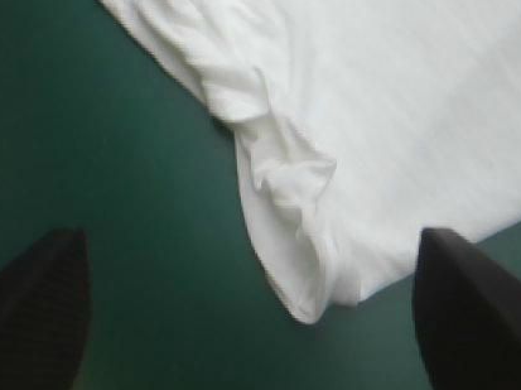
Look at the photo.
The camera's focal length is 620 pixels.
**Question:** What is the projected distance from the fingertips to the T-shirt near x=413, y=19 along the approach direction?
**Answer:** 30.1 centimetres

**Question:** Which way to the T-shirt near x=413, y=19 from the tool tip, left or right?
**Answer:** Right

